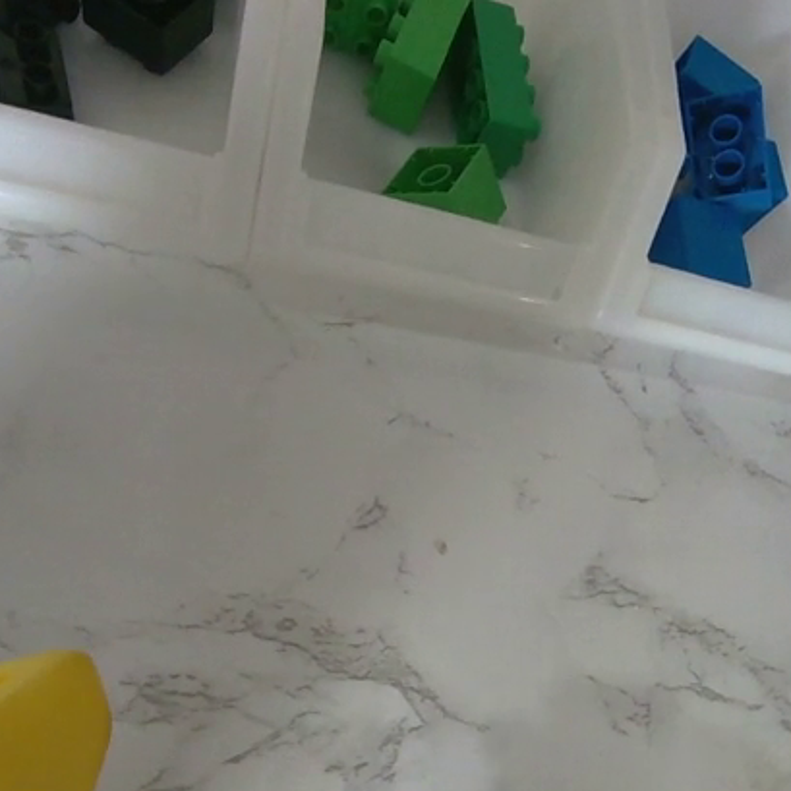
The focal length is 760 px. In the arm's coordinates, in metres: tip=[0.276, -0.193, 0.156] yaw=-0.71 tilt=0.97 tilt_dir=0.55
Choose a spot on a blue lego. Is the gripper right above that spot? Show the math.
Blue lego: pixel (701, 233)
Going straight down, the gripper lands at: (281, 732)
Offset right in the picture ≈ 0.140 m
Offset up in the picture ≈ 0.195 m
Picture right, in the arm's axes = (cos(yaw), sin(yaw)) = (cos(-0.71), sin(-0.71)) = (0.758, -0.652)
Picture up, in the arm's axes = (-sin(yaw), cos(yaw)) = (0.652, 0.758)
Move = offset right · picture right + offset up · picture up = 0.140 · (0.758, -0.652) + 0.195 · (0.652, 0.758) = (0.233, 0.057) m
Goal = tip + move = (0.276, -0.193) + (0.233, 0.057) = (0.509, -0.136) m
Length of the move = √(0.233² + 0.057²) = 0.240 m
Lined up (within 0.02 m)? 0.240 ≥ 0.02, so no
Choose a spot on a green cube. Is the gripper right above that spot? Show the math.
Green cube: pixel (451, 178)
Going straight down, the gripper lands at: (281, 732)
Offset right in the picture ≈ 0.035 m
Offset up in the picture ≈ 0.192 m
Picture right, in the arm's axes = (cos(yaw), sin(yaw)) = (cos(-0.71), sin(-0.71)) = (0.758, -0.652)
Picture up, in the arm's axes = (-sin(yaw), cos(yaw)) = (0.652, 0.758)
Move = offset right · picture right + offset up · picture up = 0.035 · (0.758, -0.652) + 0.192 · (0.652, 0.758) = (0.152, 0.123) m
Goal = tip + move = (0.276, -0.193) + (0.152, 0.123) = (0.428, -0.070) m
Length of the move = √(0.152² + 0.123²) = 0.196 m
Lined up (within 0.02 m)? 0.196 ≥ 0.02, so no
